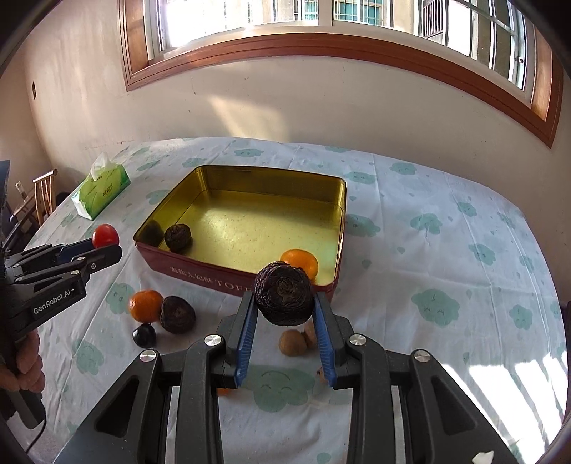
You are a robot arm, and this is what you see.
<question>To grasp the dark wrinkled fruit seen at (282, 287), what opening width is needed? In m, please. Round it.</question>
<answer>About 0.03 metres.</answer>
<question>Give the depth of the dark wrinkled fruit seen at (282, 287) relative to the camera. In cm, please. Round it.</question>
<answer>I'd say 11 centimetres.</answer>
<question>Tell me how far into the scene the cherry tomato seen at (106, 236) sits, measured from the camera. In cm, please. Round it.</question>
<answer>About 15 centimetres from the camera.</answer>
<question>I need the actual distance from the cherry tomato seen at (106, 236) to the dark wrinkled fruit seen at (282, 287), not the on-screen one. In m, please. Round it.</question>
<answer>Straight line: 0.17 metres.</answer>
